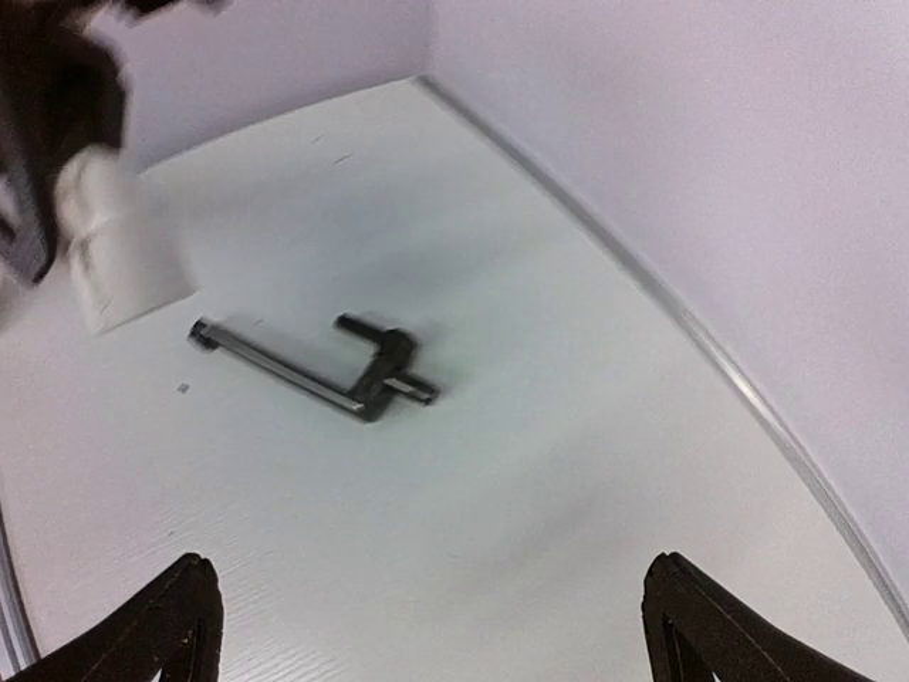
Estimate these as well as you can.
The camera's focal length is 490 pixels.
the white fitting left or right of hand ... left
